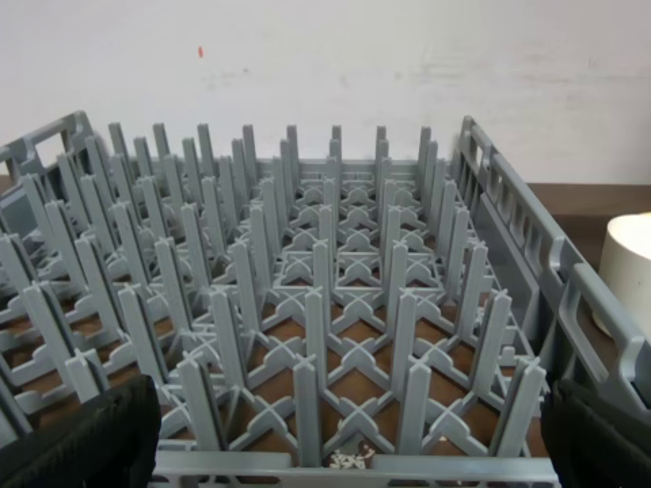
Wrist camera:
Estimate the distance from the camera to the point at <149, 342>. Answer in mm. Just the number.
Answer:
276
camera to the point at <137, 167> distance pls
Answer in mm. Just the number.
Answer:
604
Checking: how far is the point at <537, 328> from my camera right now (mm)? Just the number.
Answer:
304
What distance is the point at <96, 311> from the camera at (mm)? Just the number.
Answer:
369
The point at <96, 311> from the point at <235, 330>, distance (mm)? Just the number.
Answer:
166
Need depth of the point at <117, 368> from the camera. Answer in mm. Just the number.
Answer:
315
Could you figure out which of the point at <235, 330> and the point at <16, 281> is farther away?
Answer:
point at <16, 281>
